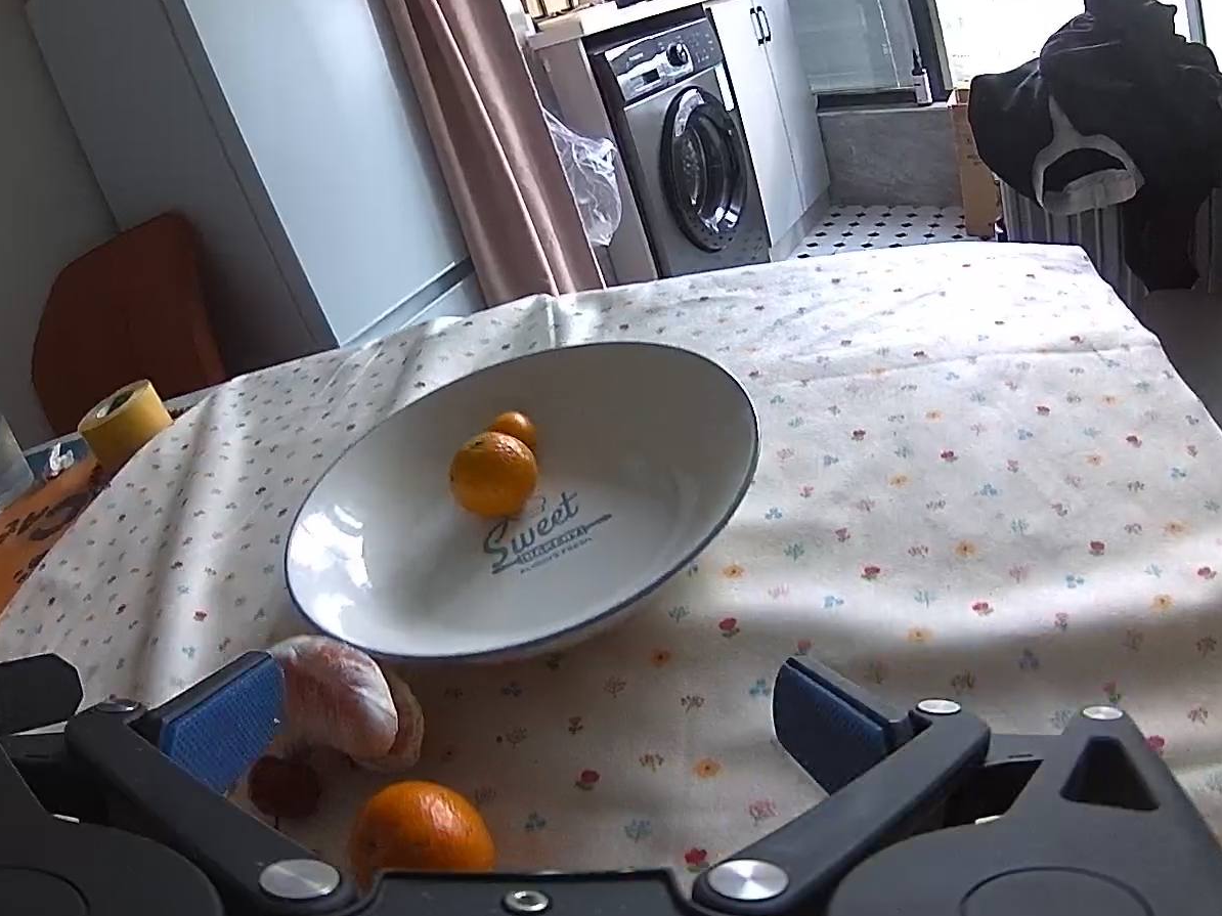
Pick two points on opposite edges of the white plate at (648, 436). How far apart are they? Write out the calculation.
Real size ≈ 19.9 cm
Opposite edges: (307, 615), (747, 396)
Size in the image = √((747 - 307)² + (615 - 396)²) = 491 px
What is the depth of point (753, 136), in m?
2.06
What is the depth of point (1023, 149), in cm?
87.8
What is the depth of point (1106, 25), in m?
0.71
